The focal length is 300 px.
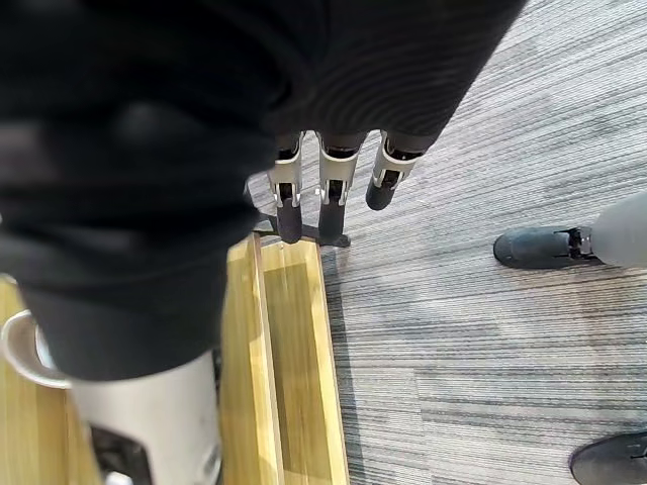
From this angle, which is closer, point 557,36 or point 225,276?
point 225,276

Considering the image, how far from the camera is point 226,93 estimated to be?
4.6 cm

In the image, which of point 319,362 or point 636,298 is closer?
point 636,298

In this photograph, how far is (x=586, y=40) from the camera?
46.5 centimetres

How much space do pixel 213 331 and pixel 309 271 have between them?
21.71 inches

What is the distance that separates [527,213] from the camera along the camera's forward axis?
497mm

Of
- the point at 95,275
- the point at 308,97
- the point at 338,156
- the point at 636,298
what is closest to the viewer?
the point at 95,275

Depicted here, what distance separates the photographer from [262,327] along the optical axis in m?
0.458

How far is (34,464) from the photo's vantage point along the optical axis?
381mm

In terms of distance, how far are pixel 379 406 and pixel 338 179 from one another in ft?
1.974

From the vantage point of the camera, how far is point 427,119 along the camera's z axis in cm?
7.9

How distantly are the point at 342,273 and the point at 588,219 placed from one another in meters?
0.429

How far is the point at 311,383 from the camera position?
23.42 inches

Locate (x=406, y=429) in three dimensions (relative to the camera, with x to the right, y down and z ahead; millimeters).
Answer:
(177, 339, 586)

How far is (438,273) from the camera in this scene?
56.8 cm

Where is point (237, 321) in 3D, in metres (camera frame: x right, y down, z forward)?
(-0.117, 0.103, 0.460)

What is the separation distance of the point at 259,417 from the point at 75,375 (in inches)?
17.80

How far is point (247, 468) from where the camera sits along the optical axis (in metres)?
0.439

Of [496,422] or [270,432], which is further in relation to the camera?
[496,422]

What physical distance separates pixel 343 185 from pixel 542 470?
1.941ft

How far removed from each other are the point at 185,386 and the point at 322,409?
0.592m

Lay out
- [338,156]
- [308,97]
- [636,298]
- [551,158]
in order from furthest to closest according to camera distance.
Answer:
[551,158]
[636,298]
[338,156]
[308,97]

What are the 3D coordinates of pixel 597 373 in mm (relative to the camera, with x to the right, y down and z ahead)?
(410, 174, 436)
